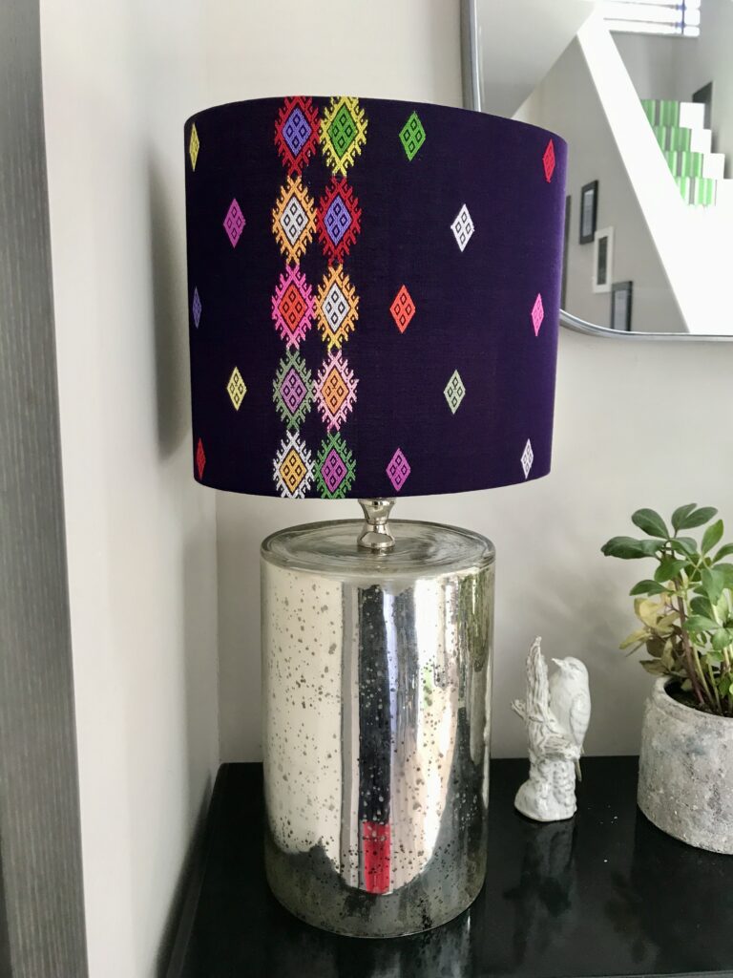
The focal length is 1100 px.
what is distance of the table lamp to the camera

69.2 cm

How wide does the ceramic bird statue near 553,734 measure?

4.9 cm

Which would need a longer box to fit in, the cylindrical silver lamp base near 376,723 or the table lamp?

The table lamp

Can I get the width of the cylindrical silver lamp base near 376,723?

16.3 cm

